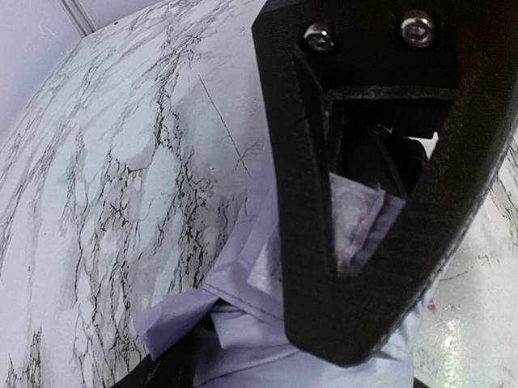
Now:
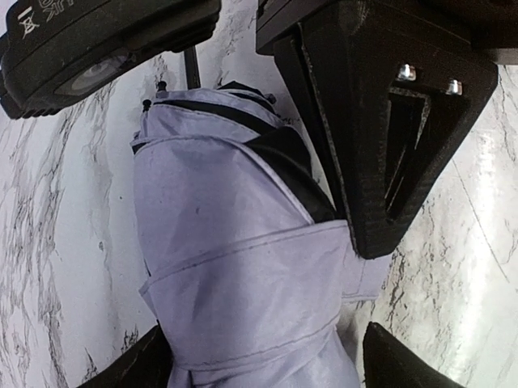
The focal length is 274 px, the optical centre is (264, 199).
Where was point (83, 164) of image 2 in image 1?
[27, 215]
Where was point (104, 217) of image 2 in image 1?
[33, 249]
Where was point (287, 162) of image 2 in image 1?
moved
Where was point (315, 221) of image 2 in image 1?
moved
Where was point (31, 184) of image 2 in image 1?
out of view
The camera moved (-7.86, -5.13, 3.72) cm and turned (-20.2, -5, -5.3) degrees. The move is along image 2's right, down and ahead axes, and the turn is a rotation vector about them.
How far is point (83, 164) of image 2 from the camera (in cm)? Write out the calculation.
In image 1: (27, 215)
Lens distortion: too large to triangulate
Depth by eye ≈ 16.7 cm
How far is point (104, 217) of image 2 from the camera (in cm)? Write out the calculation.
In image 1: (33, 249)
Lens distortion: too large to triangulate
Depth by eye ≈ 15.2 cm
